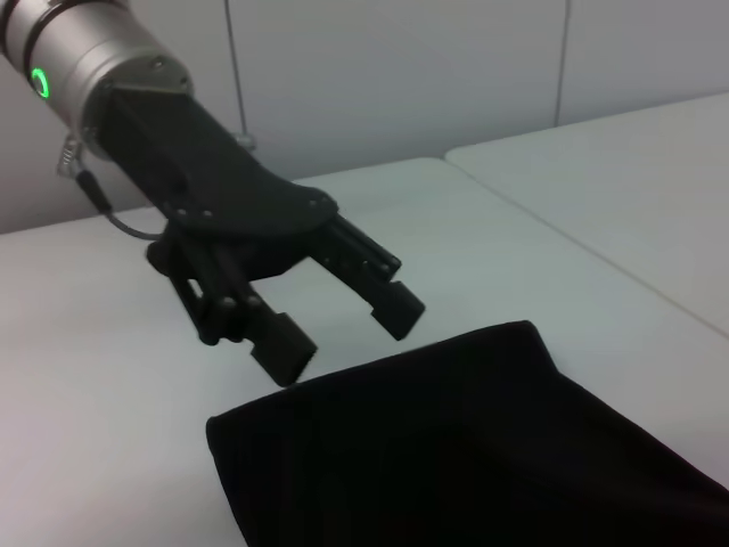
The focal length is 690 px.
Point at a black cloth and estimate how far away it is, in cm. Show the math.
Location: (459, 441)
Edge pixels: (207, 434), (648, 434)
Span in pixels = 648 - 207 = 441 px
True span ≈ 24.7 cm
Depth = focal length × true span / span in pixels = 690 × 24.7 / 441 = 38.6 cm
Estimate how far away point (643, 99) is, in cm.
91.2
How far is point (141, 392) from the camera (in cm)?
43.8
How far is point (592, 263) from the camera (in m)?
0.562
